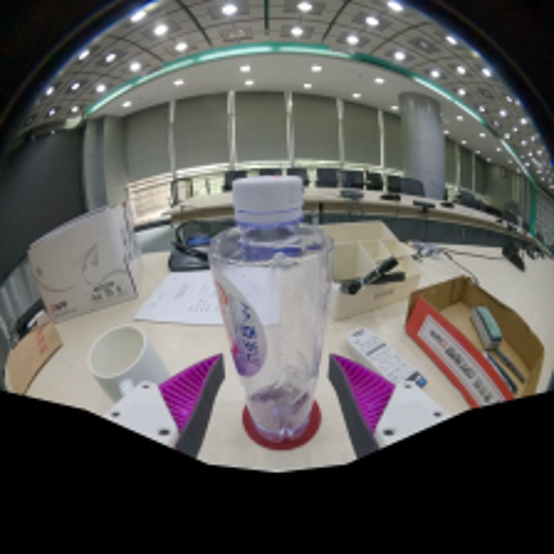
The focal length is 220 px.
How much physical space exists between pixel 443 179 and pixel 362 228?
4510 mm

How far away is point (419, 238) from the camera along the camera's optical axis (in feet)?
6.530

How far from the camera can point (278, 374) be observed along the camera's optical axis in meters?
0.118

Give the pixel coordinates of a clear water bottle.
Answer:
[270, 310]

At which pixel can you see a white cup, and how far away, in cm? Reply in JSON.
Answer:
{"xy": [122, 362], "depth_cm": 20.3}

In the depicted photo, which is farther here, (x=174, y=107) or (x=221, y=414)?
(x=174, y=107)

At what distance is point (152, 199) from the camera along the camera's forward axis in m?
4.317

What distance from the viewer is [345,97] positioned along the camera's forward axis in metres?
3.902

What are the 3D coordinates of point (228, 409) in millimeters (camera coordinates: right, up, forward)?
(-60, -161, 220)

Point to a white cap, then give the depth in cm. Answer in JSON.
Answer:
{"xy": [265, 194], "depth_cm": 8.9}

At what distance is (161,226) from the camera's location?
447.9 cm

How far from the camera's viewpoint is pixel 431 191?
322.8 centimetres

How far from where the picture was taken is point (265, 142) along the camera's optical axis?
441.0 cm

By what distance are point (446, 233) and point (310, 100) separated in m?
4.574

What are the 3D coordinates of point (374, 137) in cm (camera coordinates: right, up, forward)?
(275.1, 395.8, 475.0)

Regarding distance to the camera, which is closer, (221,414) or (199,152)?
(221,414)

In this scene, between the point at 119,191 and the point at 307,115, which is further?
the point at 307,115

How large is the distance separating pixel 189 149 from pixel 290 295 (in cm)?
531.2

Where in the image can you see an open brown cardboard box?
(476, 335)

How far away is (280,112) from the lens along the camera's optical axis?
4089mm

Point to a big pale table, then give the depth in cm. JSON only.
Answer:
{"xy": [199, 342], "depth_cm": 32.3}

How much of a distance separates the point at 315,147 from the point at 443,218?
4.094 metres

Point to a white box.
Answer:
[85, 255]
